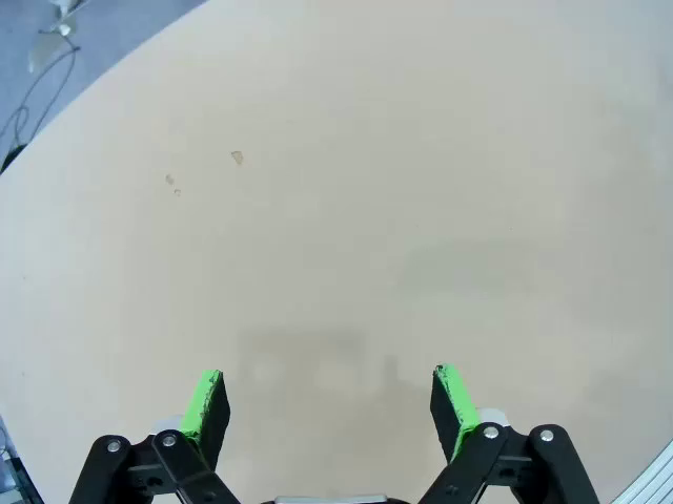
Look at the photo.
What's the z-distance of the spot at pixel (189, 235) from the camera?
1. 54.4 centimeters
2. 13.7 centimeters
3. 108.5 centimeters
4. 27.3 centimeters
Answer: 4
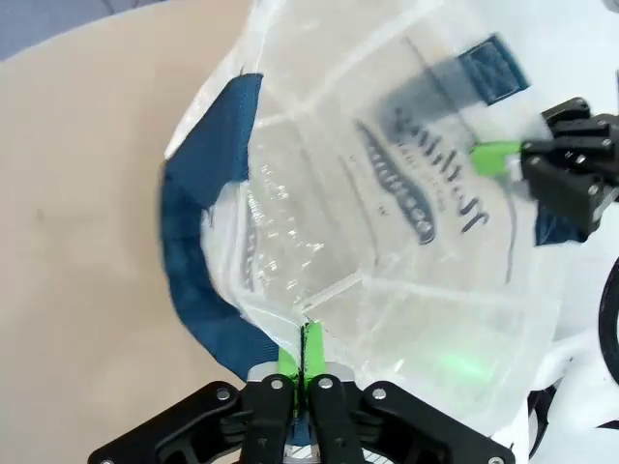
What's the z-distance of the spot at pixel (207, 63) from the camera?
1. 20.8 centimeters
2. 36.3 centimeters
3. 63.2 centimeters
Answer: 2
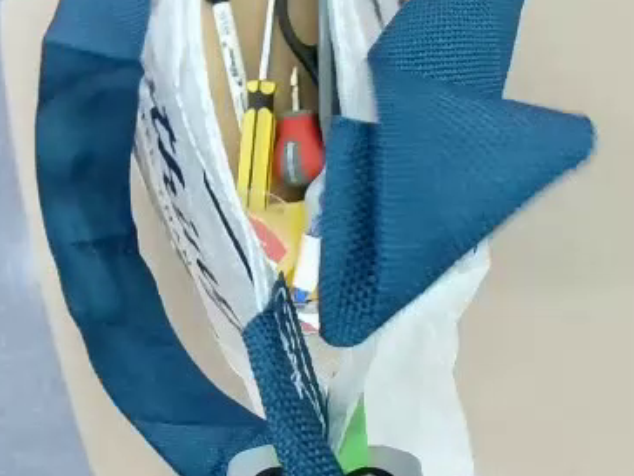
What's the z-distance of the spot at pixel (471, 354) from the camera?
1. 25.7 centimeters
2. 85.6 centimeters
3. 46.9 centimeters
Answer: 3
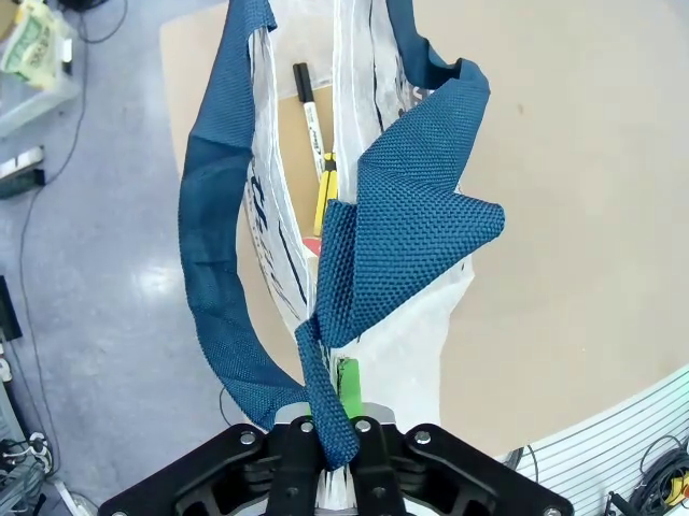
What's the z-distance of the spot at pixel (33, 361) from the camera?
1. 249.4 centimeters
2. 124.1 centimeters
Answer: 2
